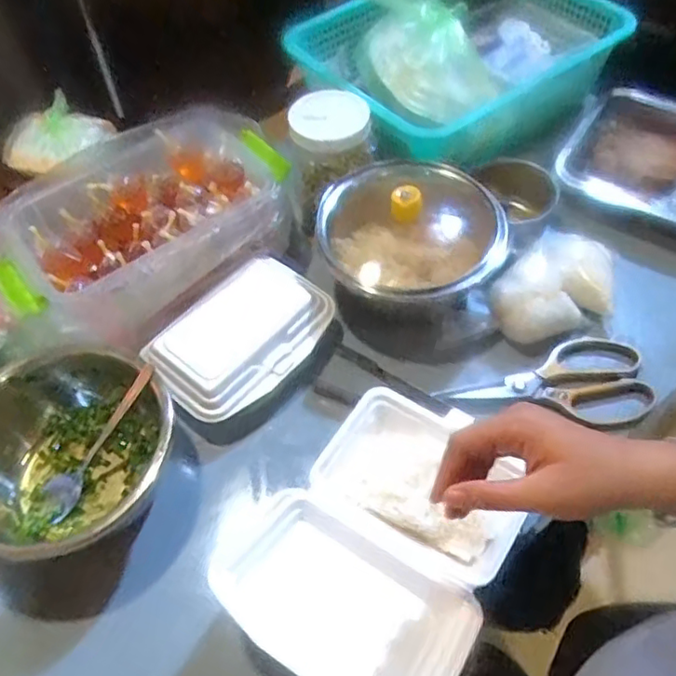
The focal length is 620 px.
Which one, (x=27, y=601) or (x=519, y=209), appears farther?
(x=519, y=209)

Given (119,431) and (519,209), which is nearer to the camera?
(119,431)

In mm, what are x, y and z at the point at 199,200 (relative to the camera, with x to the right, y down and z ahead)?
(-152, -151, 686)

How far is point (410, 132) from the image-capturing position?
707 mm

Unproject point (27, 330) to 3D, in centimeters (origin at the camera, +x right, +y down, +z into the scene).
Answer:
(-29.4, -0.7, 59.0)

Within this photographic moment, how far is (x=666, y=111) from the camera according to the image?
82.6cm

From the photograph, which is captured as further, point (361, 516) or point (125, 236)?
point (125, 236)

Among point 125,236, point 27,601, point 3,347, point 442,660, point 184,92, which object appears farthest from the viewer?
point 184,92

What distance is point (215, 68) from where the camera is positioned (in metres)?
1.76

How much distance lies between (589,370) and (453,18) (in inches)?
16.90

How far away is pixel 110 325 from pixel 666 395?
554 millimetres

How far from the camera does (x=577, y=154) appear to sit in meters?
0.81

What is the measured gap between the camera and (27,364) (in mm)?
578

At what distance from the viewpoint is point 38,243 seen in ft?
2.16

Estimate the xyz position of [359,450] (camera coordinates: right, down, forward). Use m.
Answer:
(0.020, 0.104, 0.577)

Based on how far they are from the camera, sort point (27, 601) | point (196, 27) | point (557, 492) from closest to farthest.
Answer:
point (557, 492) → point (27, 601) → point (196, 27)

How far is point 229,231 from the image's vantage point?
0.63 meters

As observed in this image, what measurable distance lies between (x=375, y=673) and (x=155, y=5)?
5.459ft

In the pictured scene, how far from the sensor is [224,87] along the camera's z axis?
169.6 centimetres

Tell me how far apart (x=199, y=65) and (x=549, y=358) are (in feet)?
4.79

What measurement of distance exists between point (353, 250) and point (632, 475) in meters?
0.39

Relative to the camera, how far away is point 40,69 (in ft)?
5.04

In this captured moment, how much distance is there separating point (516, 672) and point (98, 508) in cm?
96.4
